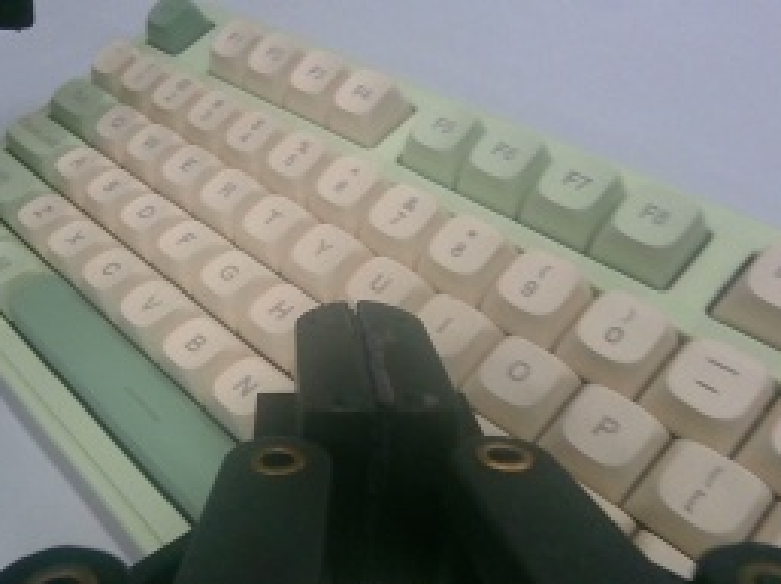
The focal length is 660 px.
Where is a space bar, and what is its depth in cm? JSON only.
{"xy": [152, 416], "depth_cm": 14.6}
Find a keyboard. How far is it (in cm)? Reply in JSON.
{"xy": [237, 183], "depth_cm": 18.0}
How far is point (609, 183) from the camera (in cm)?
14.4
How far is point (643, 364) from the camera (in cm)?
12.5
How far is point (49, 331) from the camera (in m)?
0.169
